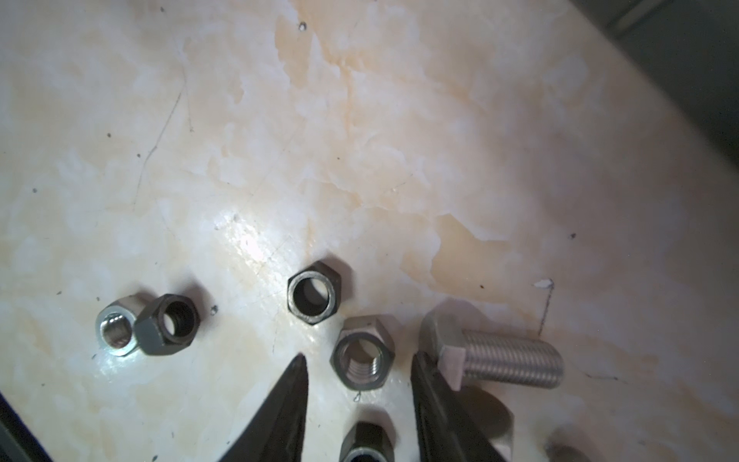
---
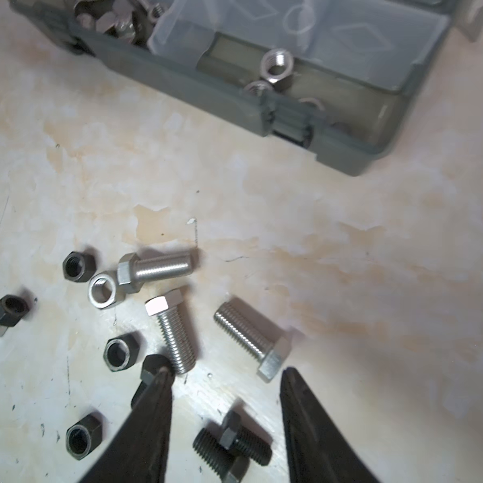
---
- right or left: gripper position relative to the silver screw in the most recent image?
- Right
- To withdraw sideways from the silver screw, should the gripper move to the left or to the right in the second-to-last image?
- Left
